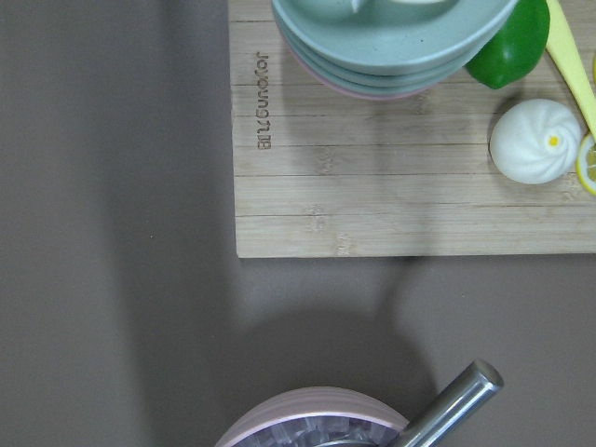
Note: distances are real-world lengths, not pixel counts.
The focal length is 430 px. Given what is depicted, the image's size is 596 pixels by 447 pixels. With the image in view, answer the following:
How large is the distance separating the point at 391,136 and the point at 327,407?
198mm

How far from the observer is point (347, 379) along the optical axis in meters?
0.37

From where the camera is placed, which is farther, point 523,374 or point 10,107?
point 523,374

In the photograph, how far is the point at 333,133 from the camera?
1.069 feet

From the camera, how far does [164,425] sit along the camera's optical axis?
1.213 ft

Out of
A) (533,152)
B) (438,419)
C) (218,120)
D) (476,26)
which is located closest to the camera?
(476,26)

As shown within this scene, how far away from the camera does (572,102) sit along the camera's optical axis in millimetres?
322

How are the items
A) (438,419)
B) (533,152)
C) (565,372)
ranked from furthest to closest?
1. (565,372)
2. (533,152)
3. (438,419)

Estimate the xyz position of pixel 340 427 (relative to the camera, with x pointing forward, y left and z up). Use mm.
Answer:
(289, -28, -138)

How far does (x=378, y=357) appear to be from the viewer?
363 mm

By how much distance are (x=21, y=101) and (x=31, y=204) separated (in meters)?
0.08

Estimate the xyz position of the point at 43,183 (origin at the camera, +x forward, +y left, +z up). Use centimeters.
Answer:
(34.3, 20.4, 3.1)

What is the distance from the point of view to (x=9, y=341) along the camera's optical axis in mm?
361

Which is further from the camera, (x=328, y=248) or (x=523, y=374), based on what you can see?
(x=523, y=374)

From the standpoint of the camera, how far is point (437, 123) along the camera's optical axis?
1.067 feet

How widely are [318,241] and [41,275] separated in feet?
0.75

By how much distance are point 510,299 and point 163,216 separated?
29.2cm

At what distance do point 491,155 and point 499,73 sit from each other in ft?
0.21

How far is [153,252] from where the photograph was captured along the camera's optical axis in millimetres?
350

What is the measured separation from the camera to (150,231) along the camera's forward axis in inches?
13.69

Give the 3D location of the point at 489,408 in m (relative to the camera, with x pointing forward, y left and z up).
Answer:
(0.367, -0.162, -0.159)

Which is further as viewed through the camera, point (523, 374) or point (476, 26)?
point (523, 374)

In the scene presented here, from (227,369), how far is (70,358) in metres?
0.13
